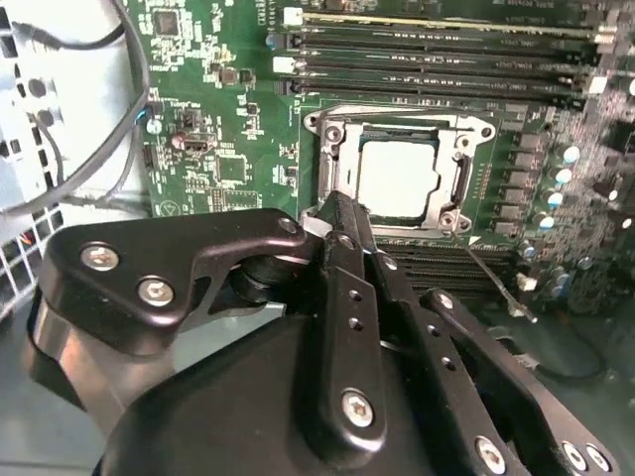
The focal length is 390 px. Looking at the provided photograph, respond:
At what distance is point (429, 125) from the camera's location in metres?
0.21

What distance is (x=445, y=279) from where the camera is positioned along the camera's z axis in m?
0.26

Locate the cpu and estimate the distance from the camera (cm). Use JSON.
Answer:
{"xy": [397, 177], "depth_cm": 21.9}

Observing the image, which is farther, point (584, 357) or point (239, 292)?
point (584, 357)

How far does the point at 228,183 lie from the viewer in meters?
0.23

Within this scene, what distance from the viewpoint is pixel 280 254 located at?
0.11 metres

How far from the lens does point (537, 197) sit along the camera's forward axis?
0.23m

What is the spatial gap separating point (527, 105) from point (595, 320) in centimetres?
15.9

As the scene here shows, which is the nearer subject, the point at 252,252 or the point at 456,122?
the point at 252,252

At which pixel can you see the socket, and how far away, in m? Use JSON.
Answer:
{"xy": [464, 178], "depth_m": 0.221}

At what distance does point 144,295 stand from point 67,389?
29mm

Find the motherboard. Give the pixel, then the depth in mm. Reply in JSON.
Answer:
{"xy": [219, 119], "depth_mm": 217}

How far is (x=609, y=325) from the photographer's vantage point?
252 millimetres

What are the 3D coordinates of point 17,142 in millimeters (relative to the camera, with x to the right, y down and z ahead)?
(-112, -35, 146)

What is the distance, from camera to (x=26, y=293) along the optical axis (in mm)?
227

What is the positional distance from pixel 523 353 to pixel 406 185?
0.13m

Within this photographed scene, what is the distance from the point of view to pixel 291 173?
9.01 inches

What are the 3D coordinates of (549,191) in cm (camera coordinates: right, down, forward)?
(13.4, -2.5, 22.4)

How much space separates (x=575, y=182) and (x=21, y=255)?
1.056 ft

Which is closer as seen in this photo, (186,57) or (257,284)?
(257,284)
